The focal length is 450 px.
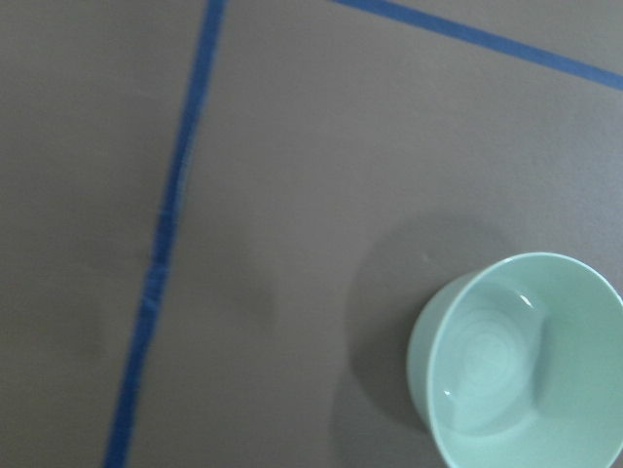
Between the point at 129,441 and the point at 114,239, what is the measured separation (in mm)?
92

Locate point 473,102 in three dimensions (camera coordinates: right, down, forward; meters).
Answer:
(0.091, -0.075, 0.254)

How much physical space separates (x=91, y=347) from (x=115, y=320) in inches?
0.60

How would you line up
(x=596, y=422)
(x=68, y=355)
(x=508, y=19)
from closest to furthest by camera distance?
1. (x=68, y=355)
2. (x=596, y=422)
3. (x=508, y=19)

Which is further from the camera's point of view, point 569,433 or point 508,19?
point 508,19

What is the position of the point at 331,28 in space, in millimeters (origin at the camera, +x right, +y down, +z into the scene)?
(10, -108, 236)

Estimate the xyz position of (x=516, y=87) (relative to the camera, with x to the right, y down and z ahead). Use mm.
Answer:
(118, -86, 261)

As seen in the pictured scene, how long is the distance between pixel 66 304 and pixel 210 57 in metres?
0.13

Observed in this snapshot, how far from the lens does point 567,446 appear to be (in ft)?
0.77

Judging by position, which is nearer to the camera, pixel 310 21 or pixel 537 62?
pixel 310 21

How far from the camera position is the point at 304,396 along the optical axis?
224 millimetres

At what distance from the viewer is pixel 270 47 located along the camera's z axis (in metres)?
0.23

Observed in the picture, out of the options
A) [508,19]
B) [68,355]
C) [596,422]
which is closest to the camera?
[68,355]

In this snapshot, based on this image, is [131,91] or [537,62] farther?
[537,62]

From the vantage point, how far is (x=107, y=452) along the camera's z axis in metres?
0.20

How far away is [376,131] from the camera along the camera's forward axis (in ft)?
0.79

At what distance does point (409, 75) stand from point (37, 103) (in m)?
0.18

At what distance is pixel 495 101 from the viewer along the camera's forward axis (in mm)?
258

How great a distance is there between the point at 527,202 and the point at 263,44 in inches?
6.68

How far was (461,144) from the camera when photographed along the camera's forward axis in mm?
251

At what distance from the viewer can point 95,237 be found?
20.5 cm

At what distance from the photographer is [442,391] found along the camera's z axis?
240 millimetres

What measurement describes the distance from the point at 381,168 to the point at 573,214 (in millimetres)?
124
